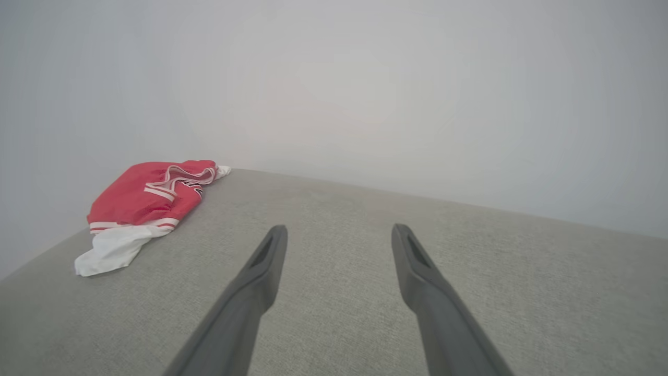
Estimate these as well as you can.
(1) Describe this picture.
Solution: A crumpled red and white garment lies on a grey surface against a pale wall, with two dark gripper fingers in the foreground.
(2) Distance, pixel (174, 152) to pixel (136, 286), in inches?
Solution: 27.9 inches
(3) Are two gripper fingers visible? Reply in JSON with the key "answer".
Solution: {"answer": "yes"}
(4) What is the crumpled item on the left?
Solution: It looks like a piece of clothing or fabric.
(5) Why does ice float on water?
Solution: Ice floats because it is less dense than liquid water.
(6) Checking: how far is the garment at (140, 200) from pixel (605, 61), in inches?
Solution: 28.7 inches
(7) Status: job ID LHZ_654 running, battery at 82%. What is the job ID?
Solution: LHZ_654
